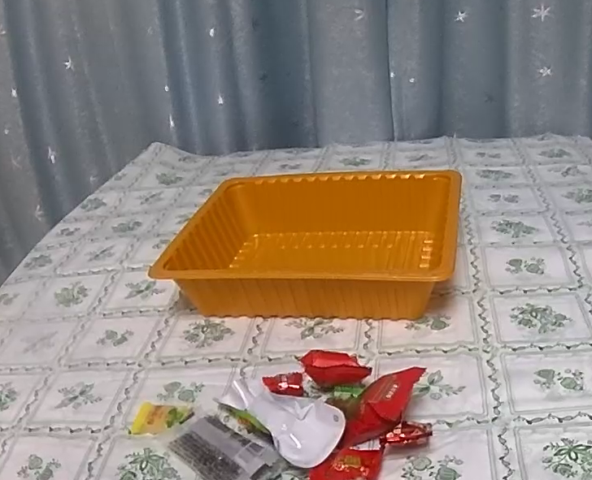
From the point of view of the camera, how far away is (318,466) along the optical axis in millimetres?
374

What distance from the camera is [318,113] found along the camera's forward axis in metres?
1.026

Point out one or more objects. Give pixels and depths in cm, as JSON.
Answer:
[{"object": "small yellow sachet", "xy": [160, 419], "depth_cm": 44.3}, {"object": "white pouch", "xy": [302, 434], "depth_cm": 38.4}, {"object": "orange tray", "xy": [315, 251], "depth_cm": 65.9}, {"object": "tablecloth", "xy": [583, 389], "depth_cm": 40.3}]

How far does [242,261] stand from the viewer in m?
0.667

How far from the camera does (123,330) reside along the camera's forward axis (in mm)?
589

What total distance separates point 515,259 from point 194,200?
1.516ft

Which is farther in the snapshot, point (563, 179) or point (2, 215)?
point (2, 215)

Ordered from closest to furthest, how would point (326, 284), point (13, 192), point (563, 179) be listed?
1. point (326, 284)
2. point (563, 179)
3. point (13, 192)

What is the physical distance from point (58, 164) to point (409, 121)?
2.211ft

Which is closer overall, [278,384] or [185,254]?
[278,384]

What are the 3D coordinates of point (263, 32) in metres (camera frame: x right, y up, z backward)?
(-0.068, 0.367, -1.033)

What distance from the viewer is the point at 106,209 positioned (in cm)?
89.7

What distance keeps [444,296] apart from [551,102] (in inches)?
22.29

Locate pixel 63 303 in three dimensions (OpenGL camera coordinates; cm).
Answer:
(-26.9, -6.0, -66.3)

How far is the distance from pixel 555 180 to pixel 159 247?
1.671 ft

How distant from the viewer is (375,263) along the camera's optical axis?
61.8 centimetres

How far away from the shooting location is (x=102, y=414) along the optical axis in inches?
18.68

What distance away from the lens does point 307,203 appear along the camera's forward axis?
2.240ft
